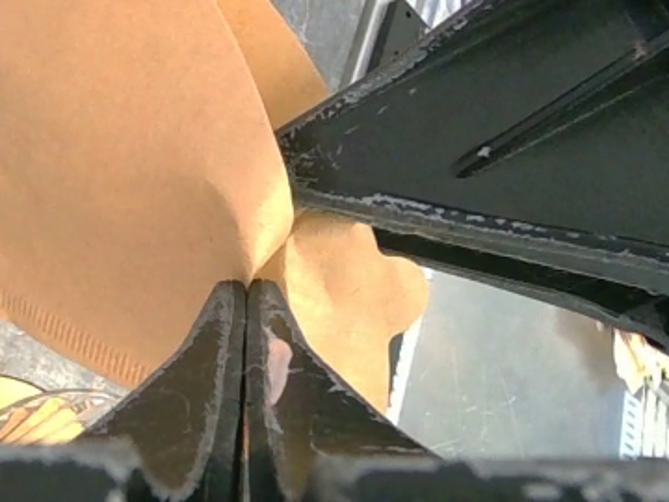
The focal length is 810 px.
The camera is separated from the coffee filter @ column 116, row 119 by 15.0 centimeters.
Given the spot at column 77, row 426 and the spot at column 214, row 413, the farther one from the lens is the spot at column 77, row 426.
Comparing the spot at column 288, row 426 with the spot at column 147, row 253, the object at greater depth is the spot at column 147, row 253.
